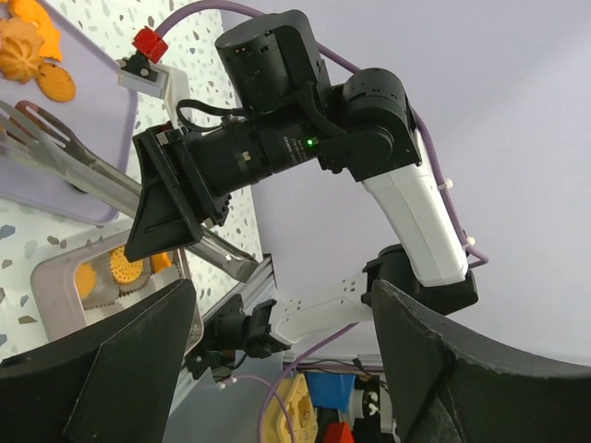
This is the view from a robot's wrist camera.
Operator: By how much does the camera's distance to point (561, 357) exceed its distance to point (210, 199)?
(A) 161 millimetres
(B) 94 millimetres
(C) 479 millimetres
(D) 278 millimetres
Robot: (C) 479 millimetres
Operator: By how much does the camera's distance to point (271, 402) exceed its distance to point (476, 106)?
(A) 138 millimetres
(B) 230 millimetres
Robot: (A) 138 millimetres
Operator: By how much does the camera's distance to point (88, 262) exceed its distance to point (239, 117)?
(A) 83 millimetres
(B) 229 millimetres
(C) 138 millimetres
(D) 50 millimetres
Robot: (A) 83 millimetres
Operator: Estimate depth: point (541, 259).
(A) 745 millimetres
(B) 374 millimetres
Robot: (A) 745 millimetres
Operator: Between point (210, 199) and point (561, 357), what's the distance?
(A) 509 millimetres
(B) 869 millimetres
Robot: (B) 869 millimetres
